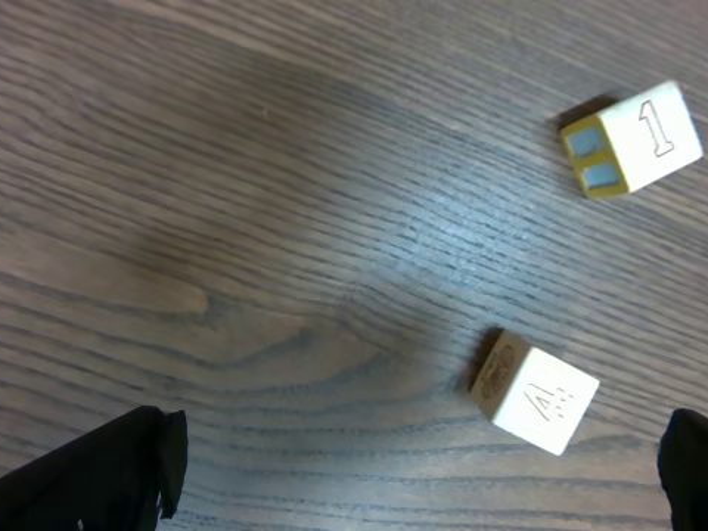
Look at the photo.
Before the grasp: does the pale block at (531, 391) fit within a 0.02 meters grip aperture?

no

